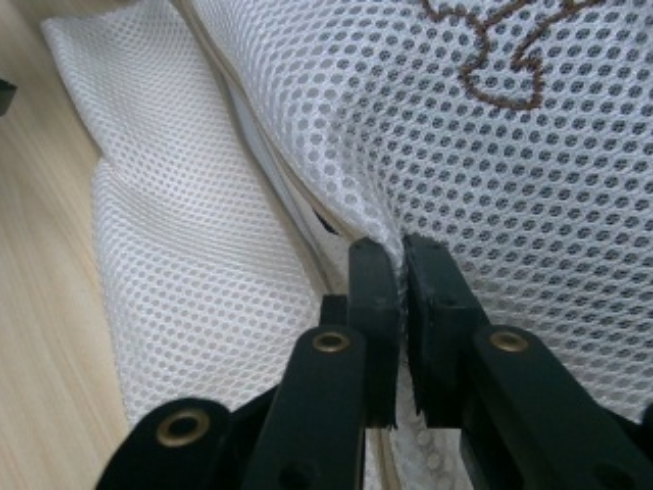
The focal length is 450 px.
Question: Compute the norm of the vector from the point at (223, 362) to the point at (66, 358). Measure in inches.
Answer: 3 in.

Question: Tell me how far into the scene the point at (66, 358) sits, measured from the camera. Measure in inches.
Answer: 8 in.

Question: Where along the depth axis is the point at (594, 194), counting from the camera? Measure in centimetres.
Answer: 12 cm.

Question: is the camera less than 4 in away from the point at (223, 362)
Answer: No.

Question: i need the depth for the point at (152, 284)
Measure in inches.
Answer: 8 in.

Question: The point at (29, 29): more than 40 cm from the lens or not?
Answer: No.

